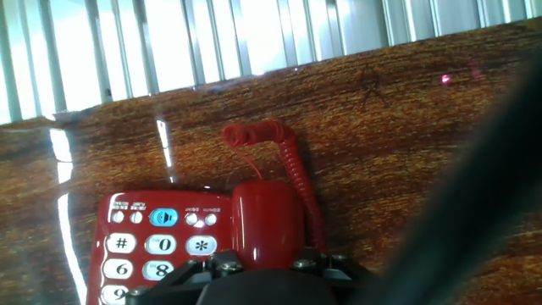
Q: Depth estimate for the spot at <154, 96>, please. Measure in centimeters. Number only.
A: 32.2
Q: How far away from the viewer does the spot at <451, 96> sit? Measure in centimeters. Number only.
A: 31.8
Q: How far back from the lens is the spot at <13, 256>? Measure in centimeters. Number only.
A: 32.5
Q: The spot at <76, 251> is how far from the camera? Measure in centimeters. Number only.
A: 32.4
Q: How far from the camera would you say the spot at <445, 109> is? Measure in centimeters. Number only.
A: 31.8
